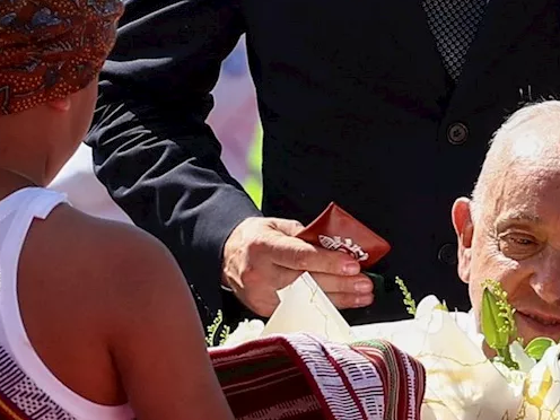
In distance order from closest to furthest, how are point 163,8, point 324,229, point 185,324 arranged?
point 185,324 → point 324,229 → point 163,8

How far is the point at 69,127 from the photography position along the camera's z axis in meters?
5.54

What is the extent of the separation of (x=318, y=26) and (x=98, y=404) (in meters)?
2.65

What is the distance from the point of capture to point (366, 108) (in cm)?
782

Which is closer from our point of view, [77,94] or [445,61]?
[77,94]

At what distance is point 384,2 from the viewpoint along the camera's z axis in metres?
7.73

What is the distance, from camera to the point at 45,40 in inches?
214

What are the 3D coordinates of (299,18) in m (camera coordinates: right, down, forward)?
(0.03, -0.33, 7.90)

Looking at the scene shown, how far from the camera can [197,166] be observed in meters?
7.88

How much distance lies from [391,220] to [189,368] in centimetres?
259

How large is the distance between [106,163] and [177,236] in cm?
48

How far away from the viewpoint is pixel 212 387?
5.30 m

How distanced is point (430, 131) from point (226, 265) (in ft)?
1.82

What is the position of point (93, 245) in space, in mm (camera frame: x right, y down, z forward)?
(-215, 41, 5217)

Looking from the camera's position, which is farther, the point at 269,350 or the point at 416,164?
the point at 416,164

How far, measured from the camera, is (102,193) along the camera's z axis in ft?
33.3

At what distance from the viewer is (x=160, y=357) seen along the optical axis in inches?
205

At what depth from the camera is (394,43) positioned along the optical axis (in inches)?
304

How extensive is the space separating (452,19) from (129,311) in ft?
8.97

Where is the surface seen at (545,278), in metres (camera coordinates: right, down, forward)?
(0.41, 0.10, 6.96)

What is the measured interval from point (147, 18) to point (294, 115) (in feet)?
1.33

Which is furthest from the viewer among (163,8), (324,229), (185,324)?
(163,8)

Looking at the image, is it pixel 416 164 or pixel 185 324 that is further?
pixel 416 164
